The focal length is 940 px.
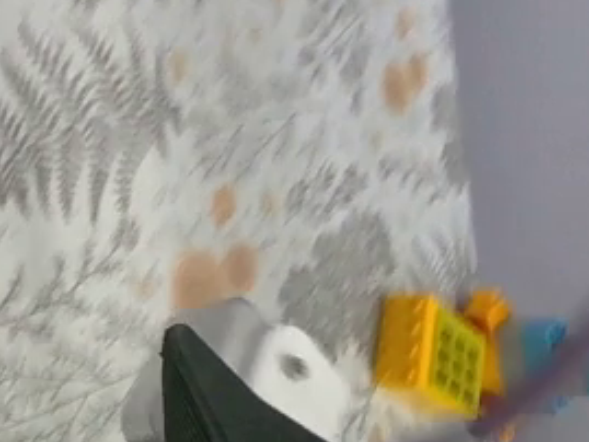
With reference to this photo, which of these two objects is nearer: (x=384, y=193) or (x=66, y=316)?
(x=66, y=316)

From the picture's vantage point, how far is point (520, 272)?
0.868 meters

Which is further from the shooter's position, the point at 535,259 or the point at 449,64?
the point at 535,259

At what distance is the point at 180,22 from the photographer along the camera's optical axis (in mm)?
506

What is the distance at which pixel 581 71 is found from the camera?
2.705 feet

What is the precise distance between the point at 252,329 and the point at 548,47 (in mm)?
666

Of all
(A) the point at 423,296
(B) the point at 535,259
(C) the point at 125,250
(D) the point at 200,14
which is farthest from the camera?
(B) the point at 535,259

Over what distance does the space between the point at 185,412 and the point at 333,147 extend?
0.525 meters

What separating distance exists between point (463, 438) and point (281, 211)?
0.296 metres

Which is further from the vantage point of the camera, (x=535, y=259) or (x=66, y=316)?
(x=535, y=259)

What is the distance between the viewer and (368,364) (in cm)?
65.4

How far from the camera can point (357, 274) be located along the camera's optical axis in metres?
0.651

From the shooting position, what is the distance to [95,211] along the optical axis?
1.442 feet

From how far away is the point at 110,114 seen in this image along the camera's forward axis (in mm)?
454

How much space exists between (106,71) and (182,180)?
76mm

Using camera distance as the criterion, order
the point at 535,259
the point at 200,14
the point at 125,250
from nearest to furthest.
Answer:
the point at 125,250
the point at 200,14
the point at 535,259

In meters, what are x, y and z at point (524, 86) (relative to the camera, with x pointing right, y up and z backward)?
(0.185, 0.113, -0.846)

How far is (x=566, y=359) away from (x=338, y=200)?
0.237m

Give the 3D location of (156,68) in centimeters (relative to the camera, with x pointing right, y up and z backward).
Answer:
(-7.2, 7.9, -48.6)

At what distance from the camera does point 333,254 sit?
626 mm

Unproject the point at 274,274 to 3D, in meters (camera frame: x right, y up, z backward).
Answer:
(-0.014, -0.031, -0.566)

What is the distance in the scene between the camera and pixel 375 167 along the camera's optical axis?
682mm

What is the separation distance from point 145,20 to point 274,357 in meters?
0.300
